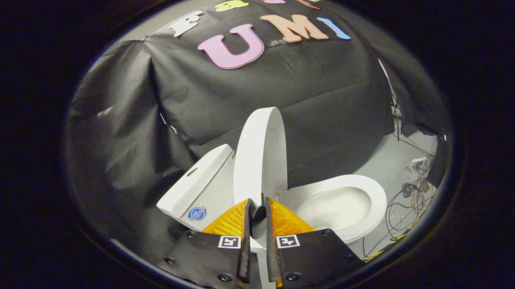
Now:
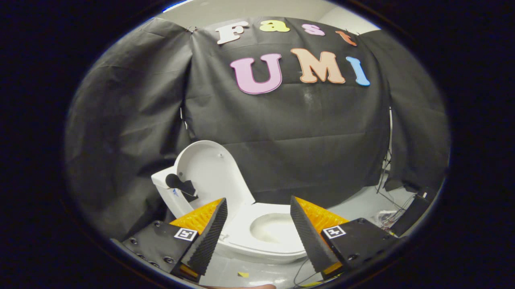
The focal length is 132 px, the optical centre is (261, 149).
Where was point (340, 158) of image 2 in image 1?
[355, 112]
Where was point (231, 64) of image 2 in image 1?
[199, 47]
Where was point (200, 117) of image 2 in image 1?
[186, 114]
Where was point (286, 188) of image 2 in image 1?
[311, 160]
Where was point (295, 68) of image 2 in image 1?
[272, 32]
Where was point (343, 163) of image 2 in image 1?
[359, 117]
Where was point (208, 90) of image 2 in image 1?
[183, 83]
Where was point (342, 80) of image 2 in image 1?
[325, 36]
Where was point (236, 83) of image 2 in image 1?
[213, 63]
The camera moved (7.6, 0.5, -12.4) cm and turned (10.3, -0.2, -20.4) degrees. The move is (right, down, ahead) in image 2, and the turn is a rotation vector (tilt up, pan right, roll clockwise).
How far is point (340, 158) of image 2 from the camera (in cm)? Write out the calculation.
Same point in image 1: (355, 112)
Lens distortion: too large to triangulate
Depth ≈ 73.1 cm
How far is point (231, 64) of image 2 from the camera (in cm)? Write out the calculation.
Same point in image 1: (199, 47)
Lens distortion: too large to triangulate
Depth ≈ 65.4 cm
